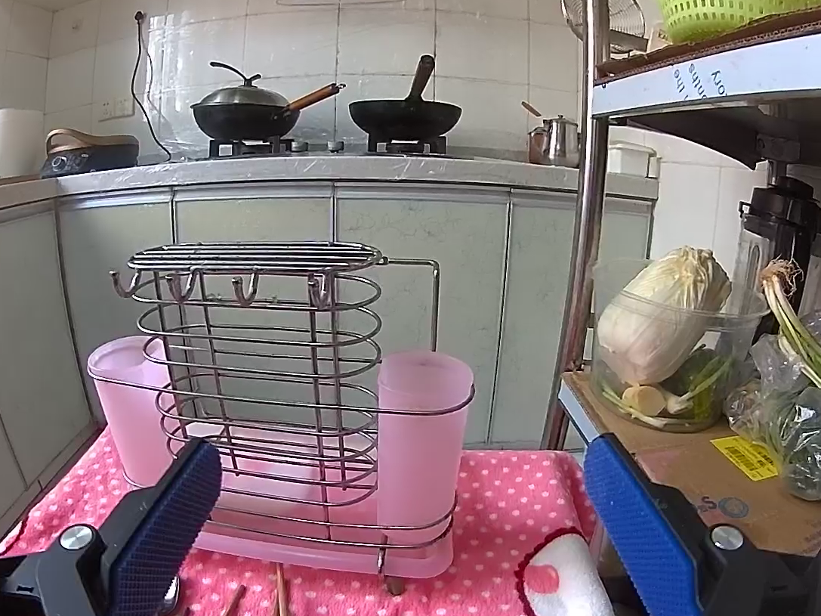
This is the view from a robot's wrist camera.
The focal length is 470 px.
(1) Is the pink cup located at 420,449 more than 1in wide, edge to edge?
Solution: Yes.
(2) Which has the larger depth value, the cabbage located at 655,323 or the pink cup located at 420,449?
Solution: cabbage
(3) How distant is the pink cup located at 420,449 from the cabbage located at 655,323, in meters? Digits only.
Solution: 0.310
